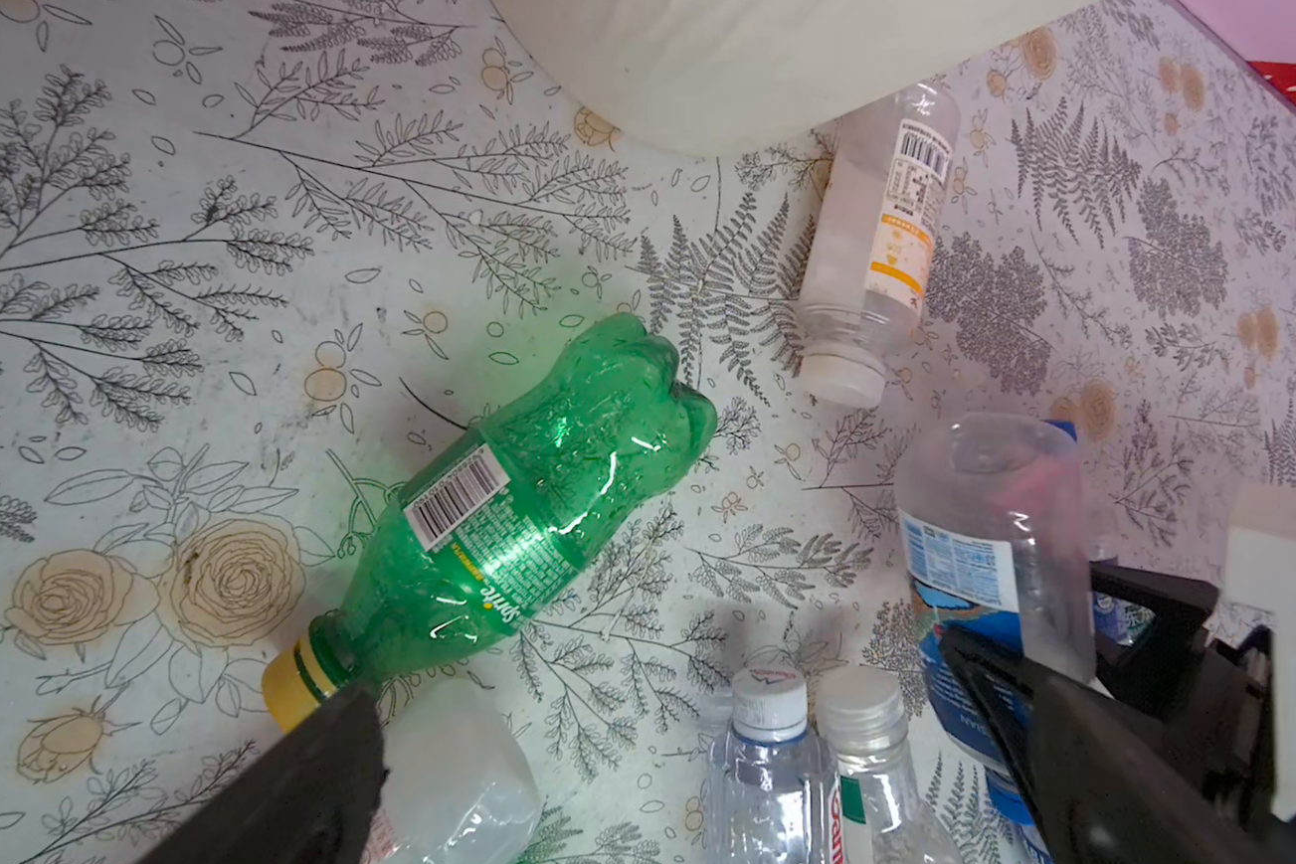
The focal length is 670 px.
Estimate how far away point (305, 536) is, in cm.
23.3
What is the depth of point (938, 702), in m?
0.300
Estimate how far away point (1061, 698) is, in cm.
8.8
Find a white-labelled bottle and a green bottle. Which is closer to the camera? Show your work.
White-labelled bottle: pixel (874, 241), depth ≈ 30.9 cm
Green bottle: pixel (490, 530), depth ≈ 20.7 cm
Depths: 20.7 < 30.9
Closer to the camera: green bottle
